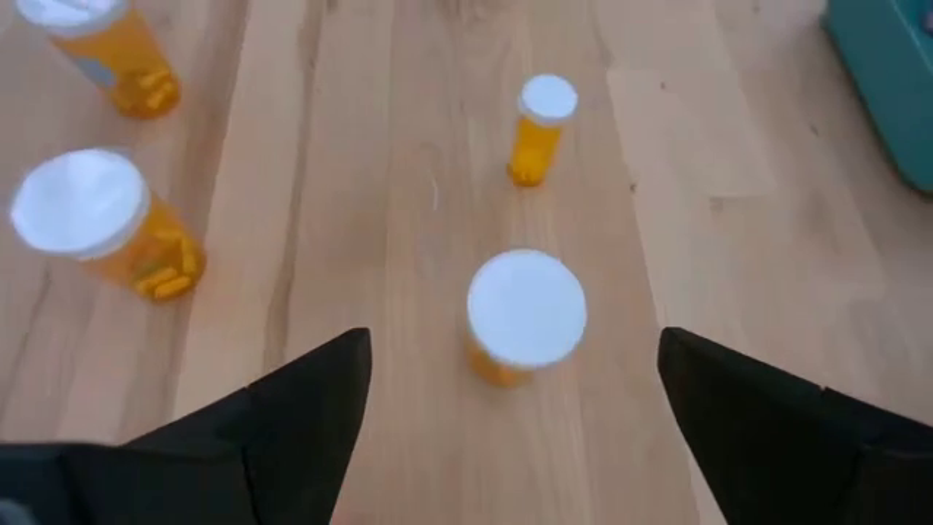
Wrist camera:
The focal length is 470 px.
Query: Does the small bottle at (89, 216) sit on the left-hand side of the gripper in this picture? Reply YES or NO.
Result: YES
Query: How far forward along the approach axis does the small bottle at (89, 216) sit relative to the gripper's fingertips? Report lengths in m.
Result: To be level with the small bottle at (89, 216), the gripper must still advance 0.074 m.
